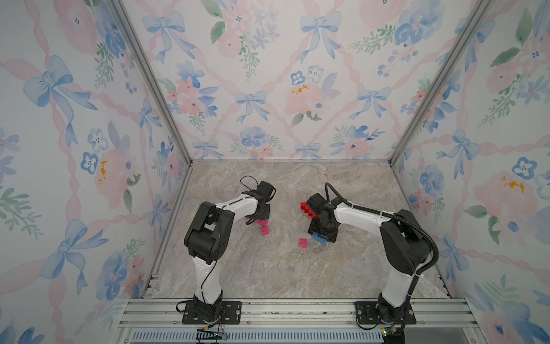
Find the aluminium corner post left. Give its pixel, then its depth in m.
(184, 150), 1.183 m
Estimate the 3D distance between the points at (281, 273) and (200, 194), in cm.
56.2
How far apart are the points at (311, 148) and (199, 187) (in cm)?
64.3
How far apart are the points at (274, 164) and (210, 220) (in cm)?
70.0
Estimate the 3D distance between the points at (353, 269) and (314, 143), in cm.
66.0
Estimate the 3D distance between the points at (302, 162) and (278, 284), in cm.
66.8
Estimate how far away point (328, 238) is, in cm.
83.3
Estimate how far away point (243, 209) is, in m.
0.603
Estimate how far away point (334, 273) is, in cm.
84.8
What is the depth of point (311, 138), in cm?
115.8
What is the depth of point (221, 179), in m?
1.164
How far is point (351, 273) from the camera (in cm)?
85.1
